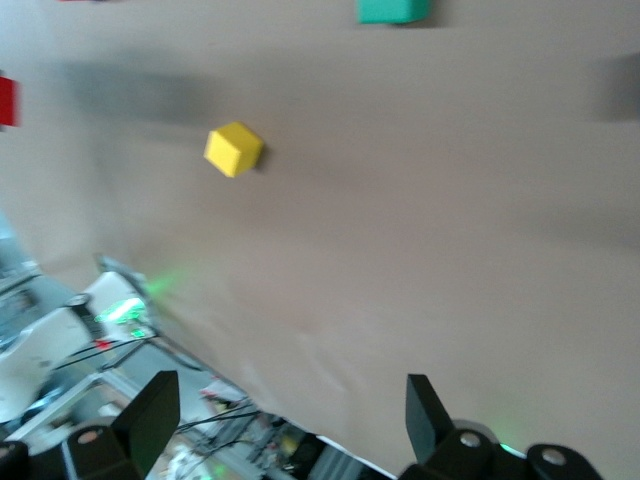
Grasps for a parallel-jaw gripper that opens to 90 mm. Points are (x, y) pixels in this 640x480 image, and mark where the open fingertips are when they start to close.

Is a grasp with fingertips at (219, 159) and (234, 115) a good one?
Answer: Yes

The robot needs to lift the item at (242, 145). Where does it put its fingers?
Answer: [[221, 123], [257, 158]]

